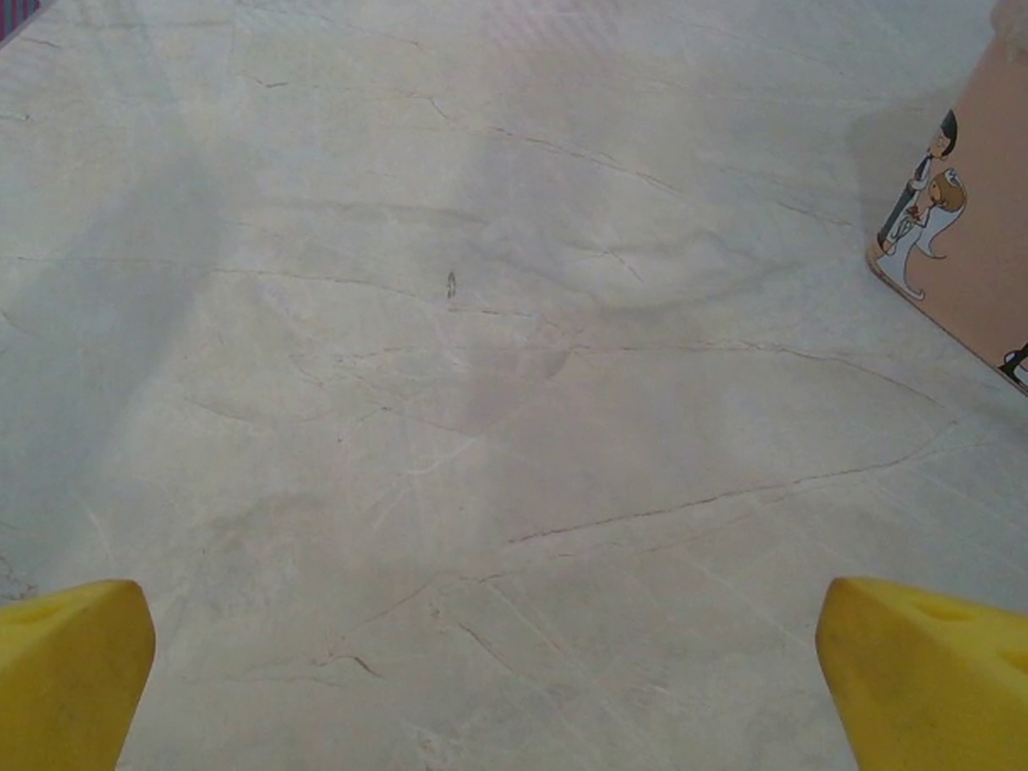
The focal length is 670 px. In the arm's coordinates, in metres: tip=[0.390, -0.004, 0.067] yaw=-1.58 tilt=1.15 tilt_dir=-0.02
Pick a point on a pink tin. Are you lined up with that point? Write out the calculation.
Pink tin: at (961, 213)
Spot straight below the gripper: (480, 704)
Offset right in the image ≈ 0.122 m
Offset up in the image ≈ 0.103 m
Image right, in the arm's axes = (cos(yaw), sin(yaw)) = (cos(-1.58), sin(-1.58)) = (-0.009, -1.000)
Image up, in the arm's axes = (-sin(yaw), cos(yaw)) = (1.000, -0.009)
Move = offset right × image right + offset up × image up = 0.122 × (-0.009, -1.000) + 0.103 × (1.000, -0.009) = (0.102, -0.123) m
New position = tip + move = (0.390, -0.004) + (0.102, -0.123) = (0.492, -0.127) m
Distance to move = √(0.102² + (-0.123)²) = 0.160 m
Lined up (within 0.02 m)? 0.160 ≥ 0.02, so no
